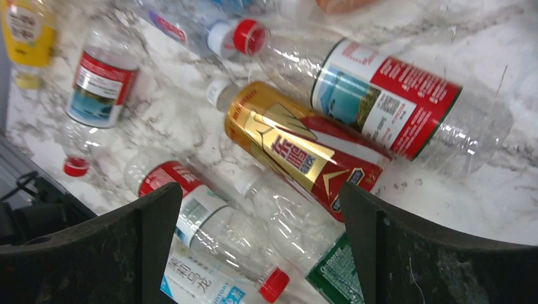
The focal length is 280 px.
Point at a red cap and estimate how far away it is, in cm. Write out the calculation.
Position in the image: (249, 35)
Endpoints: (242, 52), (256, 21)
Apparent size = √((256 - 242)² + (52 - 21)²) = 34 px
True size ≈ 3.1 cm
Distance from the camera = focal length × true size / apparent size = 280 × 3.1 / 34 = 25.5 cm
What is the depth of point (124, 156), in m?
0.414
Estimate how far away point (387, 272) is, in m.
0.092
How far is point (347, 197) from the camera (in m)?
0.138
